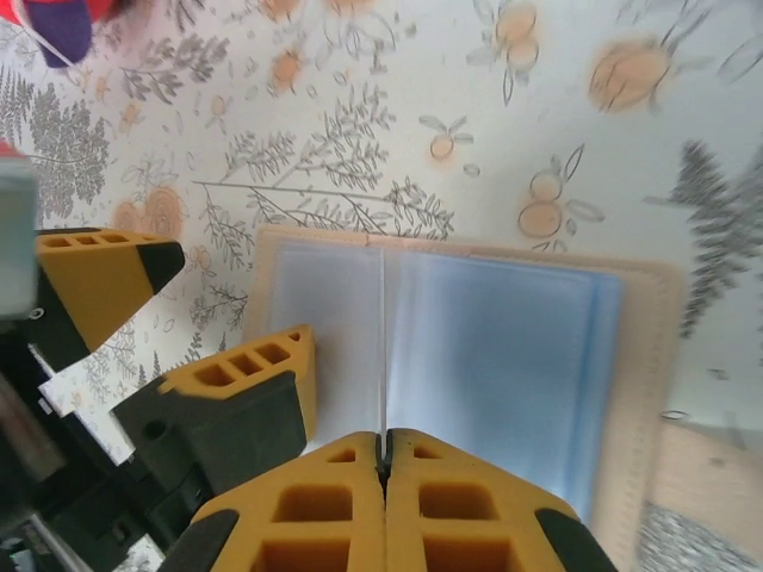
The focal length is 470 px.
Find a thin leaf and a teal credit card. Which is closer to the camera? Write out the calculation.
Thin leaf: at (578, 207), depth ~ 13.4 cm
Teal credit card: at (17, 175), depth ~ 10.8 cm
Depths: 10.8 < 13.4
Closer: teal credit card
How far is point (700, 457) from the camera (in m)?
0.118
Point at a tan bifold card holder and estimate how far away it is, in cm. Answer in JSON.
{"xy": [353, 352], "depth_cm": 18.2}
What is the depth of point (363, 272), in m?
0.181
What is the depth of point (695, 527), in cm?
11.8
